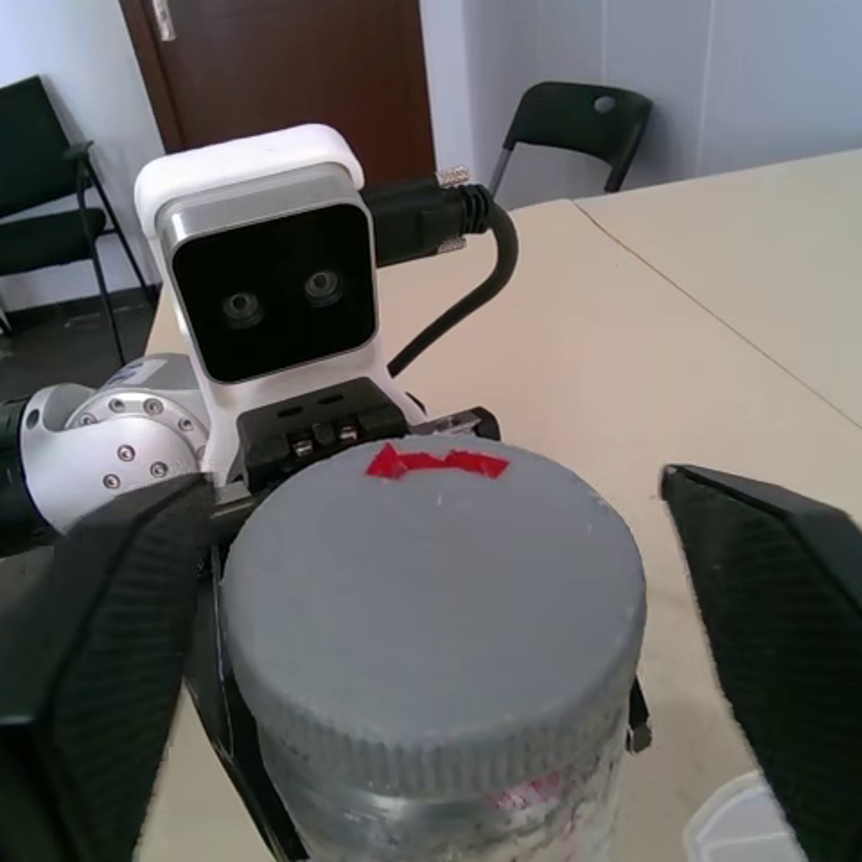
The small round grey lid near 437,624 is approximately five centimetres in width.
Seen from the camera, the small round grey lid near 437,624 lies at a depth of eight centimetres.
